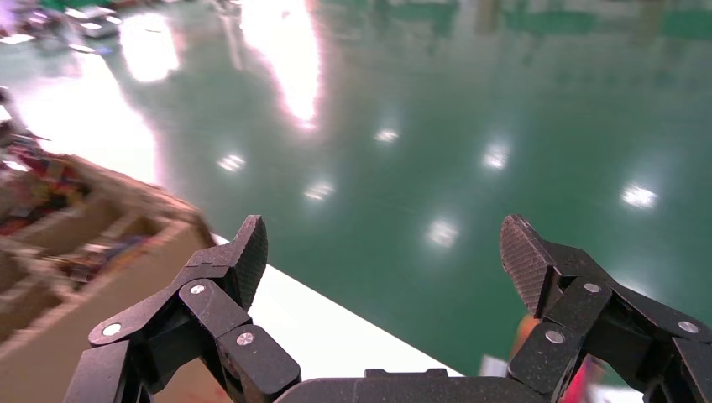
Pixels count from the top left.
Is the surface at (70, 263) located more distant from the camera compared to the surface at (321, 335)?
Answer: no
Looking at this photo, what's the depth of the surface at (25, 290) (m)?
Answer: 0.305 meters
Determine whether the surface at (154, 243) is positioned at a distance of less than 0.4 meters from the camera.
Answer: yes
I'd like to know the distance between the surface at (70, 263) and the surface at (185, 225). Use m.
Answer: 0.110 meters
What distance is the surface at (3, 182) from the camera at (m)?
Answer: 0.404 meters
